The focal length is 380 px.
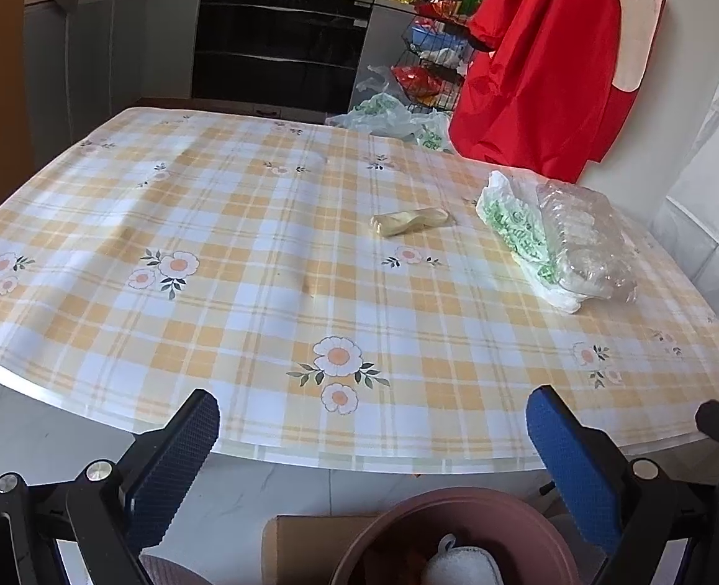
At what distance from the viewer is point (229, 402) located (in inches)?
9.67

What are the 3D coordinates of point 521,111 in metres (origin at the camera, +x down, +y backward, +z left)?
(-0.342, -0.621, -0.308)

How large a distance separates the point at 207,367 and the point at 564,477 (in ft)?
0.798

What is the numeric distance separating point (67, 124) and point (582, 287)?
176.2 centimetres

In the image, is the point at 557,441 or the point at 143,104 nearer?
the point at 557,441

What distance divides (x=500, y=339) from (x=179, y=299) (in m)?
0.296

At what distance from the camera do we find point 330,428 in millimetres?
250

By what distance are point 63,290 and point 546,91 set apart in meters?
0.793

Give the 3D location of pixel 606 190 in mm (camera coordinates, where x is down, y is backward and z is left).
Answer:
(-236, -741, -582)

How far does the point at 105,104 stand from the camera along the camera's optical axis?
1380 mm

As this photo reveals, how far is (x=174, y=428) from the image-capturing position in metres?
0.084

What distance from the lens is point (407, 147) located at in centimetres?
66.9

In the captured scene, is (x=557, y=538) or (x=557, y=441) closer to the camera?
(x=557, y=441)

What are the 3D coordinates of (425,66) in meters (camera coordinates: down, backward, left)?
(-0.935, -1.375, -0.268)

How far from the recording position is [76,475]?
1.727 feet

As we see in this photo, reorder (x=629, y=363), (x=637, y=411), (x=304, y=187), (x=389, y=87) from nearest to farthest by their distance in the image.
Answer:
(x=637, y=411)
(x=629, y=363)
(x=304, y=187)
(x=389, y=87)

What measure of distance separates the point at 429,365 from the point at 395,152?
44.5 centimetres

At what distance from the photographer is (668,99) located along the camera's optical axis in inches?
22.31

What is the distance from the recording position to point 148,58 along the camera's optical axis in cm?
157.7

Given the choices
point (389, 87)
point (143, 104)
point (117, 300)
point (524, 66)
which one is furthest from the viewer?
point (143, 104)

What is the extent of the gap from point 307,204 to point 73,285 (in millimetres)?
279

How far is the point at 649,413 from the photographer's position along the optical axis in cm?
31.0

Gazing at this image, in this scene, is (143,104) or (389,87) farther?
(143,104)
